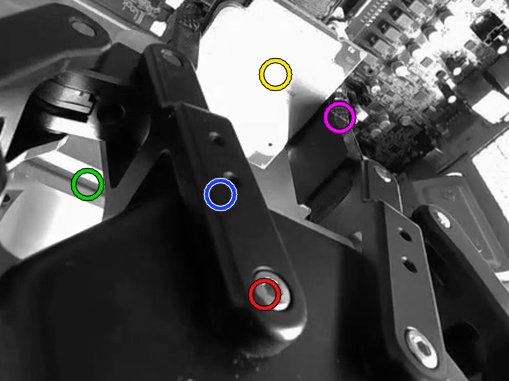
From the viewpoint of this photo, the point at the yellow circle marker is 149 mm away.
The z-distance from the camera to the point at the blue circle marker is 81 mm.
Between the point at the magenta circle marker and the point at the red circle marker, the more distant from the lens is the point at the magenta circle marker.
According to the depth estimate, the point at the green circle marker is 184 mm from the camera.
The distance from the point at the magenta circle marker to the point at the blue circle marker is 86 mm.
